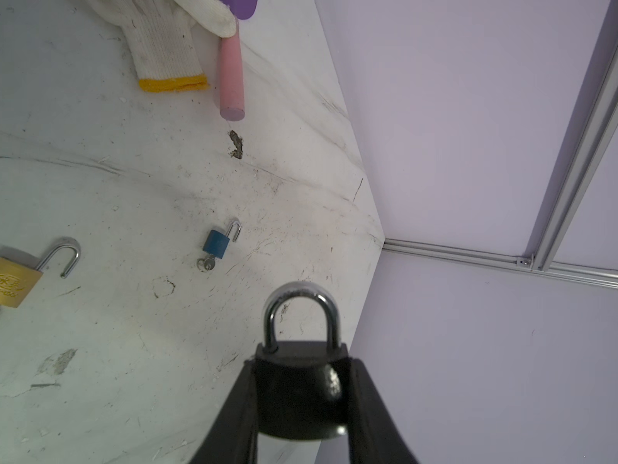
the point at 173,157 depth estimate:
25 cm
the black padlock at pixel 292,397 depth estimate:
9 cm
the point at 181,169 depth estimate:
26 cm
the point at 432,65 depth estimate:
43 cm
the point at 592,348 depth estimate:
57 cm
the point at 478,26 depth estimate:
37 cm
